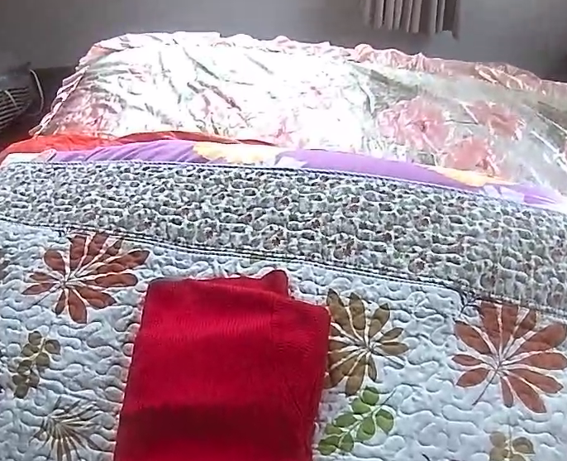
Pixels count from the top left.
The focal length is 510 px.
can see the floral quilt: Yes.
